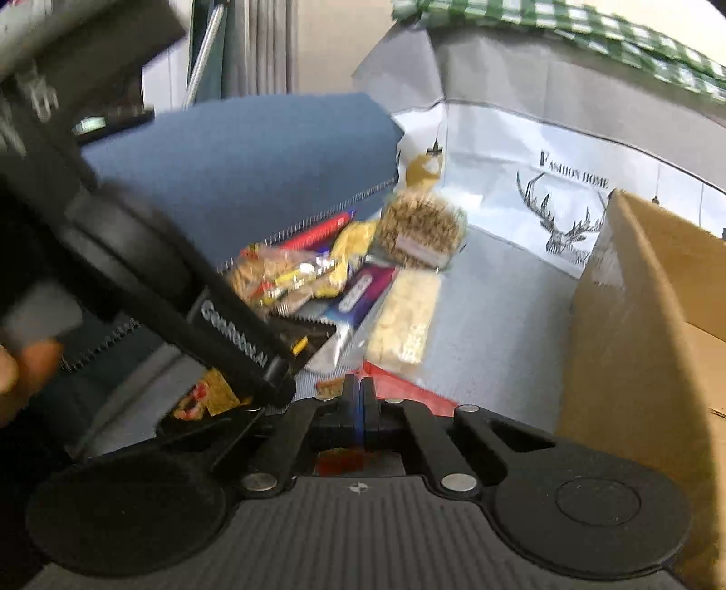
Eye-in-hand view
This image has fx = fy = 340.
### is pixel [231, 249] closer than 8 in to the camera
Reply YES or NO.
NO

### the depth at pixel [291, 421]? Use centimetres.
8.5 cm

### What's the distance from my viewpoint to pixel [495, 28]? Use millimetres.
400 mm

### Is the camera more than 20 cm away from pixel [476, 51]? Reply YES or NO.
YES

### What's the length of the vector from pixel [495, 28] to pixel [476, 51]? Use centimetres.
6.3 cm

